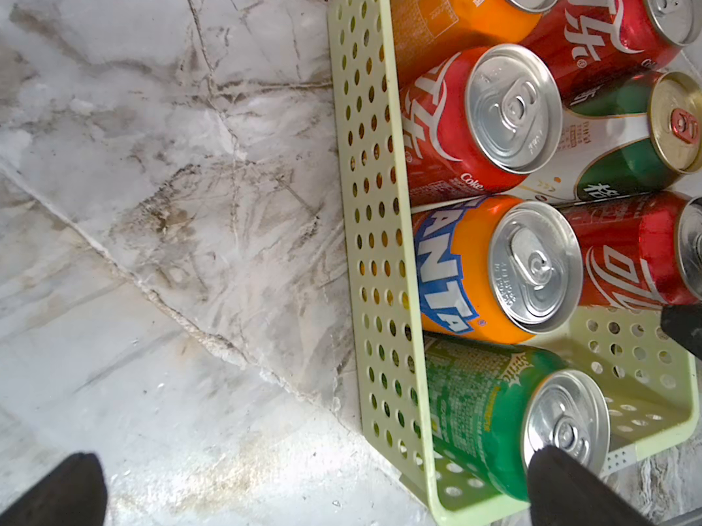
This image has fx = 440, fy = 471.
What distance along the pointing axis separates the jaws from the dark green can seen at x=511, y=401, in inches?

~2.9 inches

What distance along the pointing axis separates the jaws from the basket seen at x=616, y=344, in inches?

~7.3 inches

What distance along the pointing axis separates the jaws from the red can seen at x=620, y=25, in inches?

~8.0 inches

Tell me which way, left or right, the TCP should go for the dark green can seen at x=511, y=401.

Right

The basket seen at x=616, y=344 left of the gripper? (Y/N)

N

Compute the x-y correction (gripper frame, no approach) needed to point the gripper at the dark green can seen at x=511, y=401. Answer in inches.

Right: 3.3 inches; down: 2.4 inches

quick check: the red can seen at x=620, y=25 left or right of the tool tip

Right

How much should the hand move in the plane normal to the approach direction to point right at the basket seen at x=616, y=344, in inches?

Right: 8.6 inches; down: 5.1 inches

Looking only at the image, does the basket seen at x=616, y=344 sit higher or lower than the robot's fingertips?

Higher

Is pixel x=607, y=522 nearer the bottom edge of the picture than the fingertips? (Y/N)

Y

